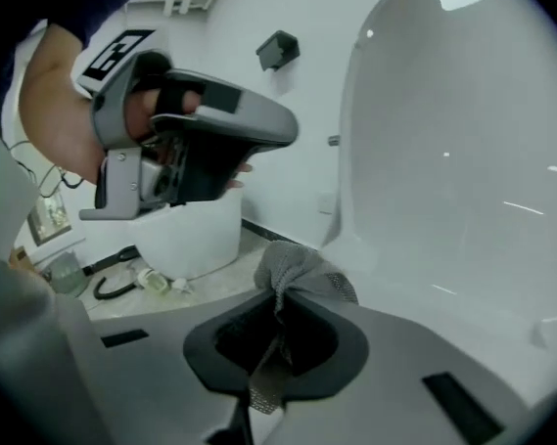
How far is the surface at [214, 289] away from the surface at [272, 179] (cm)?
68.7 cm

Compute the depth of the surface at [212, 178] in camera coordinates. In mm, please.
129 mm

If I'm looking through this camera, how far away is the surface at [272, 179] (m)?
0.849 m

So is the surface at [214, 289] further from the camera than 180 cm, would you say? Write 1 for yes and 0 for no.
0

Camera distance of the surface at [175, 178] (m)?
0.115 m

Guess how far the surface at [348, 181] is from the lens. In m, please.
0.174 m

